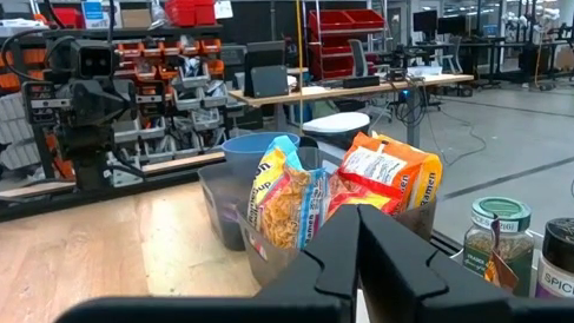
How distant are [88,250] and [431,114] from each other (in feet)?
15.956

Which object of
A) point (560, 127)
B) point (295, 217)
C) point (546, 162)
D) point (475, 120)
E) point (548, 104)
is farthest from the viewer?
point (548, 104)

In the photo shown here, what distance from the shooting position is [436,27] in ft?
16.498

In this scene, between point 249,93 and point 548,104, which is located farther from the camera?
point 548,104

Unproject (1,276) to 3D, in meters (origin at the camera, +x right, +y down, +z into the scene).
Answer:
(-0.348, 0.140, 0.497)

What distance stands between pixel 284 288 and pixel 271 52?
2.400 m

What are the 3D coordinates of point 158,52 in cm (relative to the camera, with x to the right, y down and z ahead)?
(-71.9, -61.6, 219.4)

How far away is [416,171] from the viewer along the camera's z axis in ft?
1.240

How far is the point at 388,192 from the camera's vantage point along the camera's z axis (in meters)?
0.381

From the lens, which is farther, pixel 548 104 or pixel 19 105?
pixel 548 104

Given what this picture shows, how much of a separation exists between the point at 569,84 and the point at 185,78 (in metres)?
6.189

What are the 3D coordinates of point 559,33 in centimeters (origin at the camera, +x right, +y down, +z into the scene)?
(400.9, -188.4, 522.4)

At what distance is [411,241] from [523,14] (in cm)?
669.5

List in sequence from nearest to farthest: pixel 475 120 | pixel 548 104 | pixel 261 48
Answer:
1. pixel 261 48
2. pixel 475 120
3. pixel 548 104

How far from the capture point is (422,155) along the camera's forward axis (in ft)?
1.257

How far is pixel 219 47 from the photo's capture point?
2.290 meters

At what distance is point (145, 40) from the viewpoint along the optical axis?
7.232ft

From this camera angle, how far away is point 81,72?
558 mm

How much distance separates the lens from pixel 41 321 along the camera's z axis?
0.406 metres

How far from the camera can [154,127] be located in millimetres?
2387

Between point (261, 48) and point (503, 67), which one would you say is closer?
point (261, 48)

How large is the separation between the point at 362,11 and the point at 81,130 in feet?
15.779

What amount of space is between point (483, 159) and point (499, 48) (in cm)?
321.0
